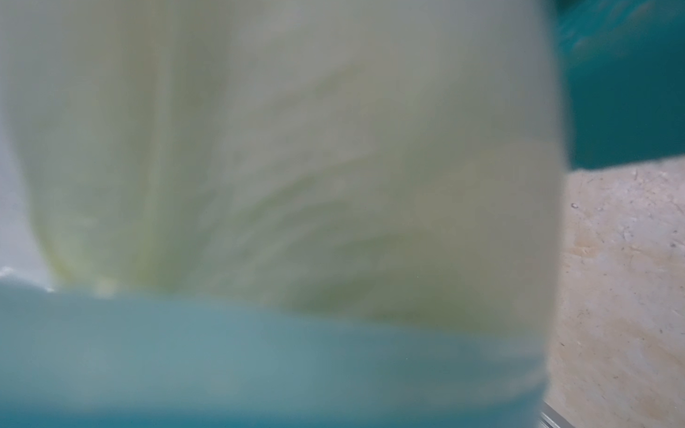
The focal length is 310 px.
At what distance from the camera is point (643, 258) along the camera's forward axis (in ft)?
0.504

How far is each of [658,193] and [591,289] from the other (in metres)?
0.078

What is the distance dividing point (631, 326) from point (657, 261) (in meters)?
0.050

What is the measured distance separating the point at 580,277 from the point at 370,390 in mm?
152

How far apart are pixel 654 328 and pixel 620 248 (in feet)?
0.150

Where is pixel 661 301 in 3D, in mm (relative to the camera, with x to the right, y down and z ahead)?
(164, 42, 155)

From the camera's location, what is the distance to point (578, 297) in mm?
203

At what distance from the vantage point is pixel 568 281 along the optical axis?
0.672ft

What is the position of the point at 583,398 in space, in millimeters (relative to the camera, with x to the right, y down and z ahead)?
(192, 136, 244)

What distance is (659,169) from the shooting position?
0.426 feet

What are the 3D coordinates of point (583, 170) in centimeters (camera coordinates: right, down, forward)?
(12.8, -2.2, 16.1)

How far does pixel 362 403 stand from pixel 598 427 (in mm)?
231

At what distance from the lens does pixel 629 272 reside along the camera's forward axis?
16.4 cm

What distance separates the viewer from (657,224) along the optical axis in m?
0.141

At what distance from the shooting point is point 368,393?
14.5 centimetres

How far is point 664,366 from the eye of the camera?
169 mm

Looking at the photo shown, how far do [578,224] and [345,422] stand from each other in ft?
0.533

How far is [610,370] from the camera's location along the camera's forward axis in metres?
0.206
